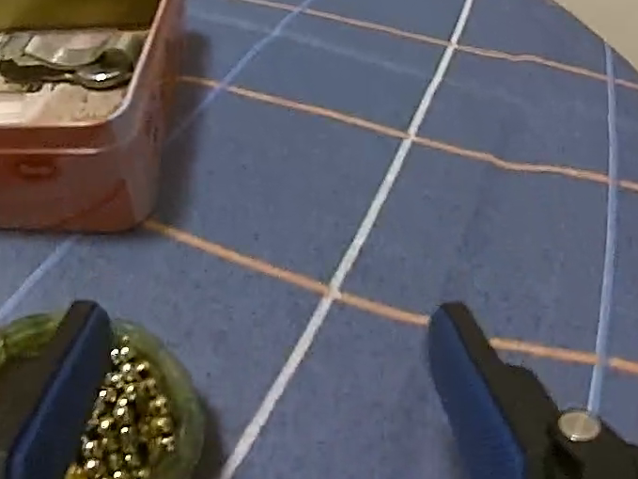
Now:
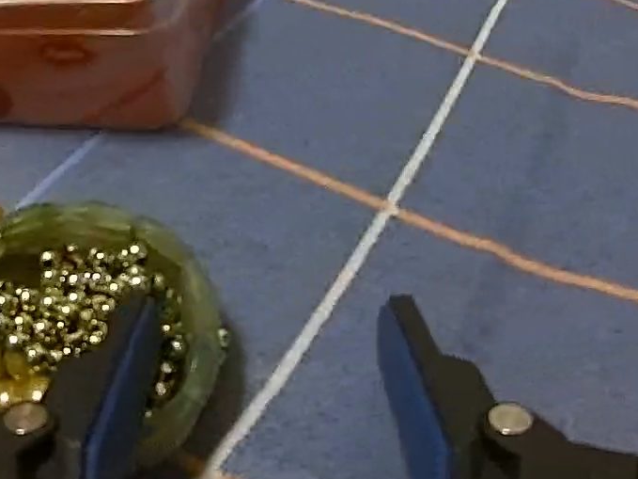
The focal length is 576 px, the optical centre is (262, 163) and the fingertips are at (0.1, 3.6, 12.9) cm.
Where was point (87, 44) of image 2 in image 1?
[55, 161]
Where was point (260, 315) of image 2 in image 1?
[225, 395]
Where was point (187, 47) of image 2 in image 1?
[145, 155]
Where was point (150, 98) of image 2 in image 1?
[115, 205]
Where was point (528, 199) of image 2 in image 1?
[462, 272]
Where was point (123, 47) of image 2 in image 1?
[87, 163]
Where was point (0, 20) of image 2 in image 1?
out of view
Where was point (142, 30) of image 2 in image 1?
[103, 148]
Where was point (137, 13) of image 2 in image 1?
[98, 133]
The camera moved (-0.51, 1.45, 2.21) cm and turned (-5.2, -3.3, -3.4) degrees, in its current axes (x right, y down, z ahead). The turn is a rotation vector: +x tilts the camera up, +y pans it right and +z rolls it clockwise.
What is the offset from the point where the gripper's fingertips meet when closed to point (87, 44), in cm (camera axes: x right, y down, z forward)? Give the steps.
Same point in image 1: (55, 161)
Lens distortion: too large to triangulate
Depth: about 16.6 cm
Right of the camera: about -5.3 cm
Down from the camera: about -3.6 cm
From the fingertips = (right, down, depth) - fingertips = (-5.3, -3.6, 16.6) - (0.1, 3.6, 12.9) = (-5.4, -7.2, 3.7) cm
Between the fingers? no
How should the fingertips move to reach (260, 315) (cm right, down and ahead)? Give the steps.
Same point in image 1: (225, 395)
Lens distortion: too large to triangulate
Depth: about 14.3 cm
Right of the camera = (x - centre x) * depth / focal length = (260 - 262) * 14.3 / 576 = 0.0 cm
Down from the camera = (y - centre y) * depth / focal length = (315 - 163) * 14.3 / 576 = 3.8 cm
From the fingertips = (right, down, depth) - fingertips = (0.0, 3.8, 14.3) - (0.1, 3.6, 12.9) = (-0.1, 0.2, 1.4) cm
Between the fingers? maybe
